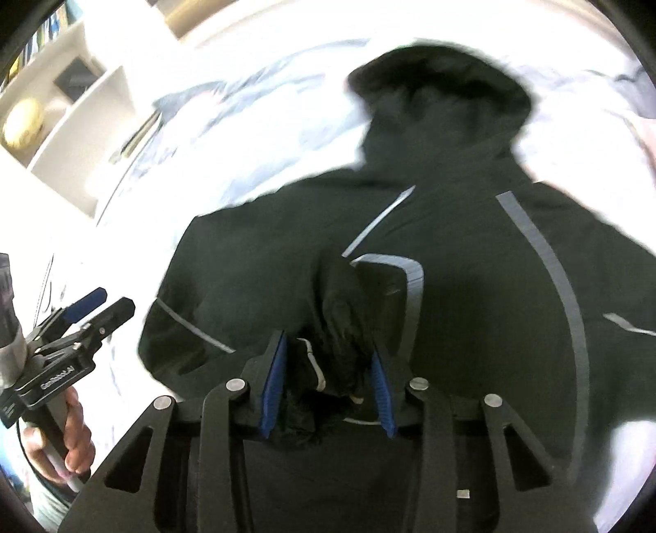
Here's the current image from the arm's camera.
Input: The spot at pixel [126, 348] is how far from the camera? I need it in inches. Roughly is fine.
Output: Depth: 14 in.
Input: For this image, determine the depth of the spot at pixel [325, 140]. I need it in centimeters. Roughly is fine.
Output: Close to 38 cm.
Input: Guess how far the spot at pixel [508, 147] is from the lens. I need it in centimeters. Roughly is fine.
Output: Estimated at 24 cm.
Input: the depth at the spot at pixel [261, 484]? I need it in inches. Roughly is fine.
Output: I'd estimate 8 in.
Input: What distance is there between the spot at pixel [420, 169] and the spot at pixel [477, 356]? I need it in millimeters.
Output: Roughly 213 mm.
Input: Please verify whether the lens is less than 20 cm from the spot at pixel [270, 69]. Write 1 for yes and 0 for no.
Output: 0
